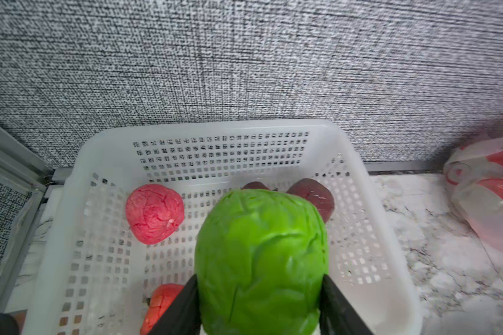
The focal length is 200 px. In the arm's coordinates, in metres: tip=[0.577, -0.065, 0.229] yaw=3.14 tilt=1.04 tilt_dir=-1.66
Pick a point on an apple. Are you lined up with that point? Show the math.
Apple: at (260, 267)
Where the gripper would land if lowered vertically: (256, 283)
Gap right in the picture ≈ -0.003 m
Gap up in the picture ≈ 0.003 m
Picture right, in the arm's axes = (cos(yaw), sin(yaw)) = (cos(3.14), sin(3.14)) = (-1.000, 0.002)
Picture up, in the arm's axes = (-sin(yaw), cos(yaw)) = (-0.002, -1.000)
Move = gap right · picture right + gap up · picture up = -0.003 · (-1.000, 0.002) + 0.003 · (-0.002, -1.000) = (0.003, -0.003) m
Target = tip + move = (0.577, -0.065) + (0.003, -0.003) = (0.580, -0.068) m
Distance to move = √(0.003² + (-0.003)²) = 0.004 m
Lined up (within 0.02 m)? 0.004 < 0.02, so yes
